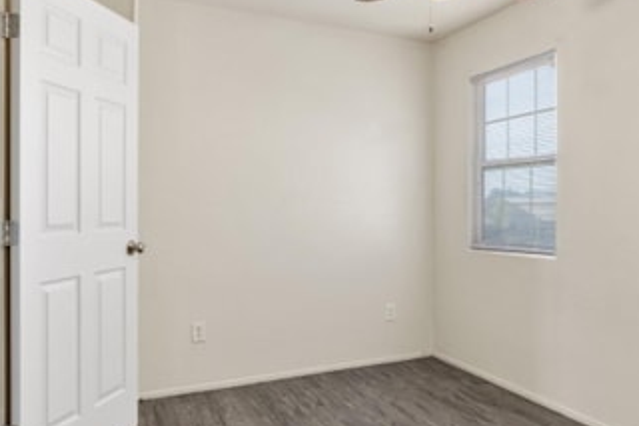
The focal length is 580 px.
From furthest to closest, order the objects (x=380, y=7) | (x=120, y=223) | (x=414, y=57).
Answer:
(x=414, y=57)
(x=380, y=7)
(x=120, y=223)

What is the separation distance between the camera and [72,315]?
2.80m

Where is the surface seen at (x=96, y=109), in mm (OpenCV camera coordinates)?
(-971, -476, 2936)

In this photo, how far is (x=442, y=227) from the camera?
4.28m

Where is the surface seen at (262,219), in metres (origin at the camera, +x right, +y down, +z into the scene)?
(-0.33, 0.04, 3.98)

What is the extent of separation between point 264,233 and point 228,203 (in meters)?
0.30

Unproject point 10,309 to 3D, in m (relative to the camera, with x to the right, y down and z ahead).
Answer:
(-1.12, 0.36, 2.52)

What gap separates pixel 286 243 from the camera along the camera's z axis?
159 inches

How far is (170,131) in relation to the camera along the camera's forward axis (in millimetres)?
3796

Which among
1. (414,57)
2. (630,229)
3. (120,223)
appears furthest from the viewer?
(414,57)

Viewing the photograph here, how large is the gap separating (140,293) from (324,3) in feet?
6.75

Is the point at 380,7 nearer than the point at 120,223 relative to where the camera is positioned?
No

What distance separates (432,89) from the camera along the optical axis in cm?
438

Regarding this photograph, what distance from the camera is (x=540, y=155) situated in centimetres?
337

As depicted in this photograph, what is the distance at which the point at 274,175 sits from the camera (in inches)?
158

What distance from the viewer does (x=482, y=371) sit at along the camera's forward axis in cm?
378

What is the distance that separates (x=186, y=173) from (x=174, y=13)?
0.97 metres

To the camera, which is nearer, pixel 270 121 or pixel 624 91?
pixel 624 91

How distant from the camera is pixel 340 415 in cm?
325

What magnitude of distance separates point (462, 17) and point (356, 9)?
2.30ft

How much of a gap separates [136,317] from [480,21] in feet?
9.01

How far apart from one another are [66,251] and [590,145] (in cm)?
250

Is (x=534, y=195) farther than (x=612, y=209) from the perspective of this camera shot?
Yes
